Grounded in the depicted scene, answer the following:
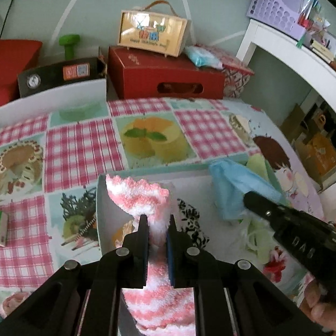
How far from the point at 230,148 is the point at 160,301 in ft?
0.95

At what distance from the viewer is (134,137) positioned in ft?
0.89

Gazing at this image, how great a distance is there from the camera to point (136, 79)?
0.37 m

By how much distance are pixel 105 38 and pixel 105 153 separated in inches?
19.66

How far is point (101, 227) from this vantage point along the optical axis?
0.17m

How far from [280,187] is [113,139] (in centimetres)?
30.5

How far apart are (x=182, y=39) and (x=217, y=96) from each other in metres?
0.22

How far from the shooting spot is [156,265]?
9.4 centimetres

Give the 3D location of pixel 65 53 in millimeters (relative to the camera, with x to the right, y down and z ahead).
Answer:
(-335, -401, 383)

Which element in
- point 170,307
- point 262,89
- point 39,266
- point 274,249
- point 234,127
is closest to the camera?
point 170,307

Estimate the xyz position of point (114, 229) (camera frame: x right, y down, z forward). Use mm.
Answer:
(-64, 73, 180)

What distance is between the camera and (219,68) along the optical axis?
462 millimetres

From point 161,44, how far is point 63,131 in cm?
38.6

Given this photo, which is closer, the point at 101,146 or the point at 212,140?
the point at 101,146

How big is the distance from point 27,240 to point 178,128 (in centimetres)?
30.8

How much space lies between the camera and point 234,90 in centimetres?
60.6

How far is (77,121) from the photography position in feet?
0.85

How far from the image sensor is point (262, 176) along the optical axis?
9.89 inches

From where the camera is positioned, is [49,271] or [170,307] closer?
[170,307]

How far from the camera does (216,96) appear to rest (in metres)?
0.50

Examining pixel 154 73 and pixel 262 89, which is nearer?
pixel 154 73

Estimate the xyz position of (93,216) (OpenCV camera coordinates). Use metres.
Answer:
(-0.092, 0.061, 0.186)

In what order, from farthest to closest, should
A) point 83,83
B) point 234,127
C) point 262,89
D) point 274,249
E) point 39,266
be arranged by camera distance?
point 262,89 > point 234,127 > point 83,83 > point 274,249 > point 39,266
